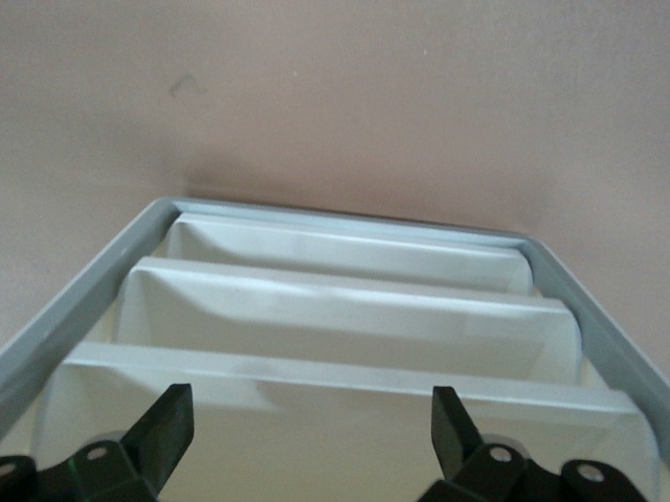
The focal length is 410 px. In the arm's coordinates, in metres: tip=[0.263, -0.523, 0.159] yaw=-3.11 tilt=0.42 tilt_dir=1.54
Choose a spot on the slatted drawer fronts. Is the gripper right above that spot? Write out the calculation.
Slatted drawer fronts: pixel (345, 314)
Going straight down, the gripper lands at: (314, 393)
Offset right in the picture ≈ 0.013 m
Offset up in the picture ≈ -0.012 m, after correcting for the viewing angle (in raw pixels, the point is above the landing spot)
Picture right, in the arm's axes = (cos(yaw), sin(yaw)) = (cos(-3.11), sin(-3.11)) = (-1.000, -0.032)
Picture up, in the arm's axes = (-sin(yaw), cos(yaw)) = (0.032, -1.000)
Move = offset right · picture right + offset up · picture up = 0.013 · (-1.000, -0.032) + (-0.012) · (0.032, -1.000) = (-0.013, 0.012) m
Target = tip + move = (0.263, -0.523) + (-0.013, 0.012) = (0.250, -0.511) m
Length of the move = √((-0.013)² + 0.012²) = 0.018 m
Lined up (within 0.02 m)? 0.018 < 0.02, so yes
